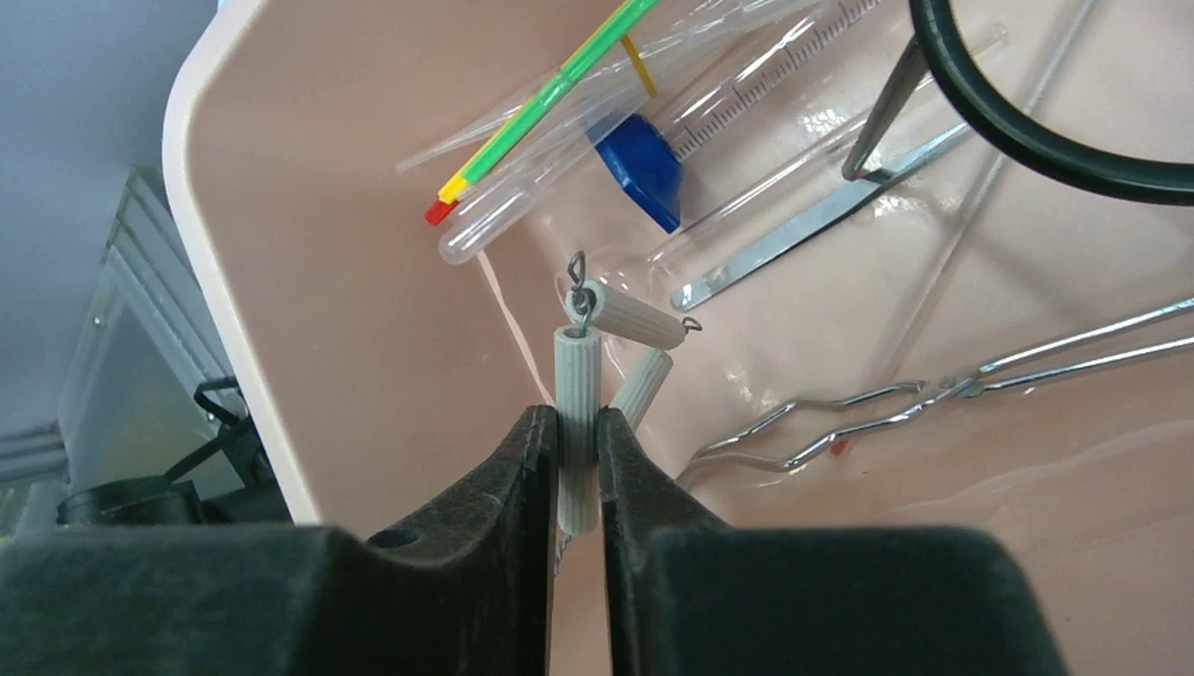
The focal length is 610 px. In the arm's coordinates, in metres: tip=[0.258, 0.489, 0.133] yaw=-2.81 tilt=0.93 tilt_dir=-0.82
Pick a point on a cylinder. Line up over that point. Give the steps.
Cylinder: pixel (577, 348)
Where the gripper would land: (720, 375)
Error right in the picture ~ 0.009 m (as if seen from straight overhead; perspective puts the point's pixel left of the landing spot)
Error up in the picture ~ 0.018 m
Picture right, in the arm's axes = (cos(yaw), sin(yaw)) = (cos(-2.81), sin(-2.81)) = (-0.946, -0.326)
Picture up, in the arm's axes = (-sin(yaw), cos(yaw)) = (0.326, -0.946)
Move = error right * picture right + error up * picture up = 0.009 * (-0.946, -0.326) + 0.018 * (0.326, -0.946) = (-0.003, -0.020) m
Target = tip + move = (0.258, 0.489) + (-0.003, -0.020) = (0.255, 0.469) m
Length of the move = sqrt((-0.003)**2 + (-0.020)**2) = 0.02022 m
Lined up already (within 0.02 m)? 0.02022 >= 0.02, so no
